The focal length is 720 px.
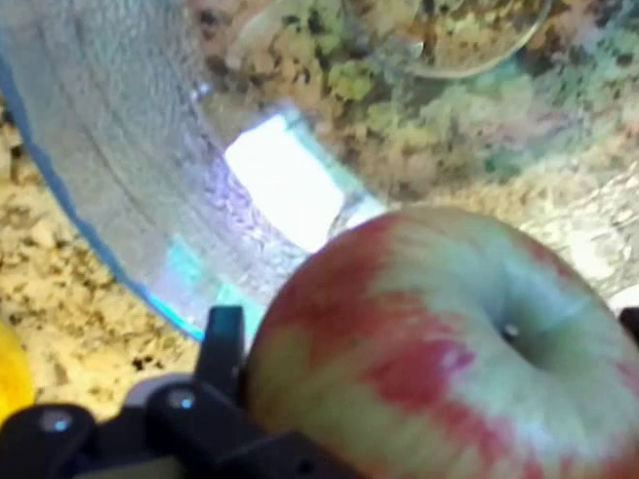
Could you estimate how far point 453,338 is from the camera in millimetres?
116

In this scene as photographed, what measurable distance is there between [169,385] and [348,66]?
0.213 metres

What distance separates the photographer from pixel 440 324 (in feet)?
0.384

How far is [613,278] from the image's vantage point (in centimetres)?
31.8

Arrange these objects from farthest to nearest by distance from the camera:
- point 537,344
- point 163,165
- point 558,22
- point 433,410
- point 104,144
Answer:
point 558,22 > point 163,165 > point 104,144 > point 537,344 > point 433,410

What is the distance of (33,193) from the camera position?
0.320 metres

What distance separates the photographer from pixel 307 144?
0.315 metres

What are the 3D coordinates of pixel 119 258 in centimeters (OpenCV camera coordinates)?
(-6.2, 0.6, 22.1)

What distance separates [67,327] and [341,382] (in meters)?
0.268

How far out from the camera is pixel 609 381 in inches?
5.01

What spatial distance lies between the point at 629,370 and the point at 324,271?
0.195 feet

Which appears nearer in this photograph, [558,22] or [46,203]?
[558,22]

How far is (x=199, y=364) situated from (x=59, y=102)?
122 mm

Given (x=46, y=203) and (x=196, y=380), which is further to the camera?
(x=46, y=203)

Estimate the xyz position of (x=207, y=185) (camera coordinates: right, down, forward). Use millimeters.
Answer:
(-42, -20, 269)

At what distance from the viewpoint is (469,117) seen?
0.314m

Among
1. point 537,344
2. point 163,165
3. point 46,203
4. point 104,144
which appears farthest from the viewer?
point 46,203

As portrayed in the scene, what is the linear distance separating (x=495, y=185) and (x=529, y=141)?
0.078ft

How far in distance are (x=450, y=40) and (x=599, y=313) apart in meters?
0.185

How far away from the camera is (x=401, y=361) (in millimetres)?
112

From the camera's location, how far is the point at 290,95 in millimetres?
306

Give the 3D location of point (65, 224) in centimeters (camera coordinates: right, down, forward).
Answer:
(-11.7, -0.7, 32.6)

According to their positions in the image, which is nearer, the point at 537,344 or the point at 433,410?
the point at 433,410
